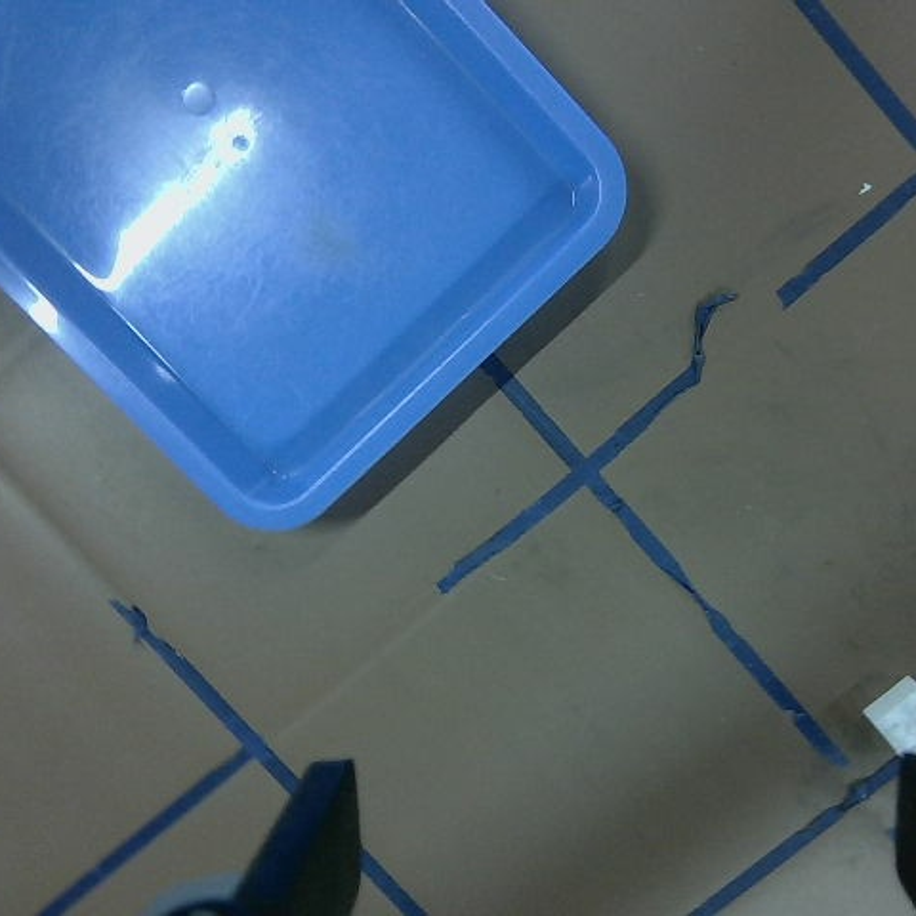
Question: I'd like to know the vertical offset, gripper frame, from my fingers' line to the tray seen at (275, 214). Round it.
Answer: Up: 15 cm

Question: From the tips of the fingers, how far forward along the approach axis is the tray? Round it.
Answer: About 31 cm

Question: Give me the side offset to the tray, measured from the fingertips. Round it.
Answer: Left: 16 cm

